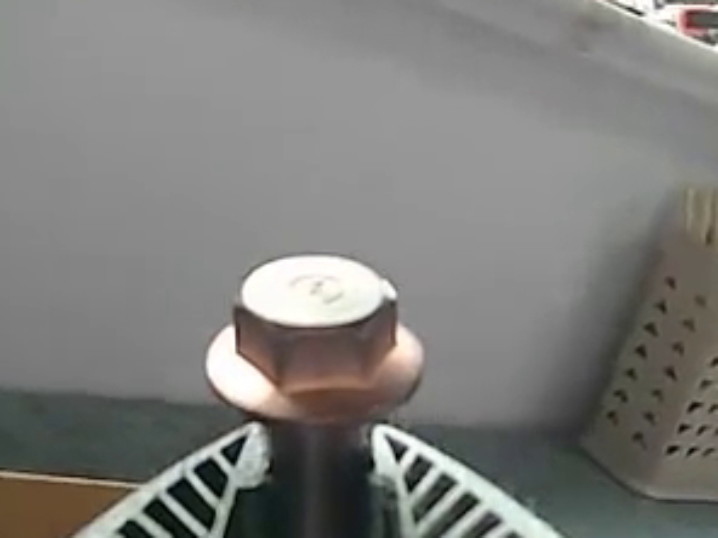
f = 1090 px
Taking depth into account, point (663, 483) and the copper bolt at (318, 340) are 61.4 cm apart.
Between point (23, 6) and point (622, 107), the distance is 34.3 cm.
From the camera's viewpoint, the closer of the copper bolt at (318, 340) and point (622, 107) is the copper bolt at (318, 340).
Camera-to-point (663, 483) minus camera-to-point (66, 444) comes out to 18.3 cm.
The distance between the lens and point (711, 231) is 67.9 cm.
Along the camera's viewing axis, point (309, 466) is 11.8 cm out.
